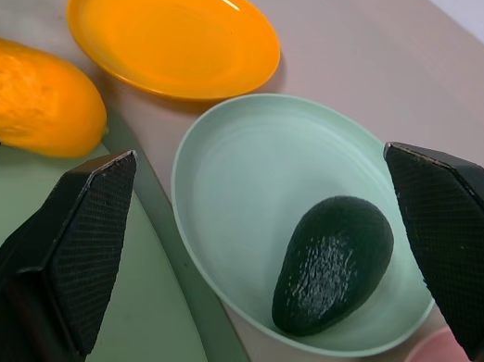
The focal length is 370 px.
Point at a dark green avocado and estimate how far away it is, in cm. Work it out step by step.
Position in the image: (335, 263)
Edges: (285, 251), (376, 285)
Size in pixels = sqrt((376 - 285)^2 + (285 - 251)^2) = 97 px
Real size ≈ 5.4 cm
Depth = focal length * real size / size in pixels = 370 * 5.4 / 97 = 20.6 cm
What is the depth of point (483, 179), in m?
0.071
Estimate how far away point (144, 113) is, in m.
0.272
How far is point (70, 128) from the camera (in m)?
0.204
